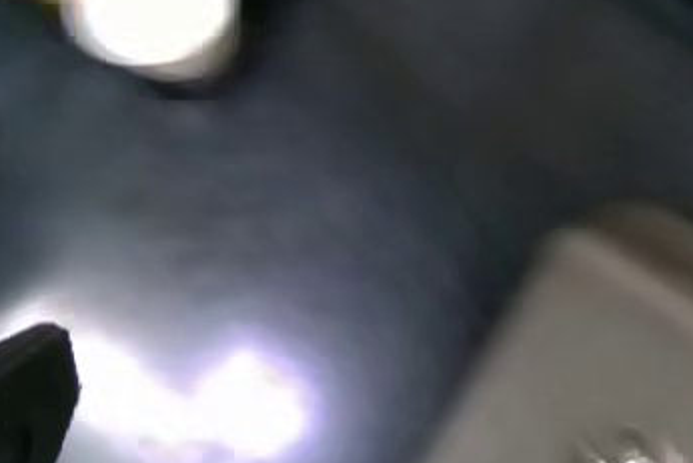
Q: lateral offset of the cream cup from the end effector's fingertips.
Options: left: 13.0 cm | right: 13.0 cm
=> left: 13.0 cm
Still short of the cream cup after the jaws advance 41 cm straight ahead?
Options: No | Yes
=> No
